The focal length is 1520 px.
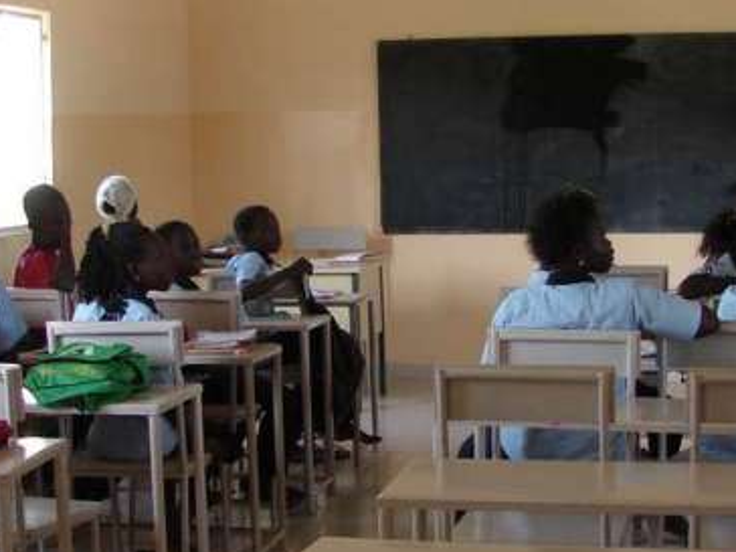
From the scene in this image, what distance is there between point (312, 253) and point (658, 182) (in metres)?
2.07

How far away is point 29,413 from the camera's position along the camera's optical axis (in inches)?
161

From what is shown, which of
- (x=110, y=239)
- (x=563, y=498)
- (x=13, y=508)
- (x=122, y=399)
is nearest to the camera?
(x=563, y=498)

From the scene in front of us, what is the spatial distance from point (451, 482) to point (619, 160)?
19.6 feet

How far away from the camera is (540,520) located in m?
3.64

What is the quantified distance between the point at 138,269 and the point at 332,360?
1361 mm

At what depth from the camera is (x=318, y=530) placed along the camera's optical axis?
18.0ft

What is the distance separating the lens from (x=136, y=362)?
13.6 feet

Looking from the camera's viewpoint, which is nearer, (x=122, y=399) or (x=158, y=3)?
(x=122, y=399)

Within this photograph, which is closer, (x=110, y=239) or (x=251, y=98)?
(x=110, y=239)

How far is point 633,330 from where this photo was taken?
4.10 m

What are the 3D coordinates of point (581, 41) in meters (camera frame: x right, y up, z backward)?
(1.22, 1.34, -8.63)

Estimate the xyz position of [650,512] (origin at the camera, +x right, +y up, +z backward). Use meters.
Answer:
(0.50, -0.42, -2.68)

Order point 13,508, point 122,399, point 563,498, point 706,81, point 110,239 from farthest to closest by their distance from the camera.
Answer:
point 706,81, point 110,239, point 122,399, point 13,508, point 563,498

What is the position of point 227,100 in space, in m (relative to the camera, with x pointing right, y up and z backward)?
(-0.85, 1.07, -9.24)

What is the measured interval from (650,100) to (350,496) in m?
3.58

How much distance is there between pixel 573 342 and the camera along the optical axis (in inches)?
153

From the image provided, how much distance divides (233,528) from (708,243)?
2044 millimetres

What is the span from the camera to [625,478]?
291cm

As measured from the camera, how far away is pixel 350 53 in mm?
8989

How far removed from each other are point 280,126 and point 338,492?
357 cm

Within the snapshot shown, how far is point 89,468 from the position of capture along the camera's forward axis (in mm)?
4410

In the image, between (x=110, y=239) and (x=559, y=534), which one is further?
(x=110, y=239)
